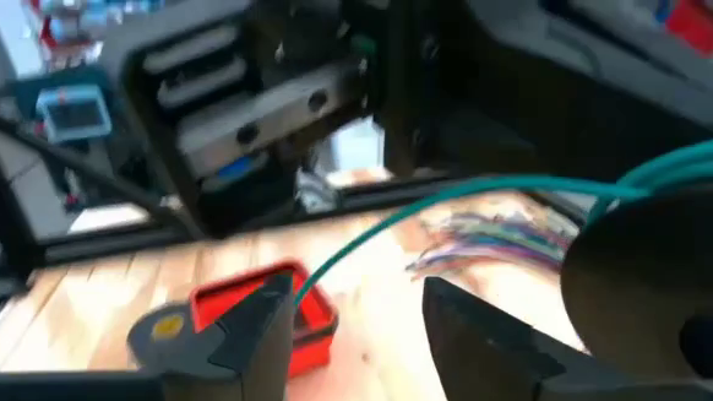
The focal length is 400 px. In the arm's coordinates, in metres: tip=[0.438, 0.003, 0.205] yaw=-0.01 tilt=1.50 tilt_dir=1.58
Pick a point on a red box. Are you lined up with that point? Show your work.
Red box: at (215, 298)
Spot straight below the gripper: below the image
Offset right in the image: about -0.140 m
Offset up in the image: about 0.232 m
Image right, in the arm's axes = (cos(yaw), sin(yaw)) = (cos(-0.01), sin(-0.01)) = (1.000, -0.010)
Image up, in the arm's axes = (-sin(yaw), cos(yaw)) = (0.010, 1.000)
Move = offset right * image right + offset up * image up = -0.140 * (1.000, -0.010) + 0.232 * (0.010, 1.000) = (-0.138, 0.233) m
New position = tip + move = (0.438, 0.003) + (-0.138, 0.233) = (0.300, 0.236) m
Length of the move = sqrt((-0.138)^2 + 0.233^2) = 0.271 m
Lined up (within 0.02 m)? 0.271 >= 0.02, so no
